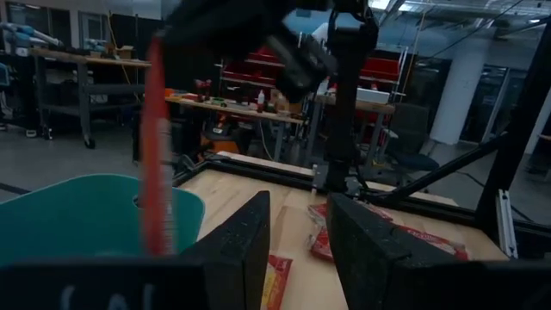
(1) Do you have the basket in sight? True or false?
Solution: true
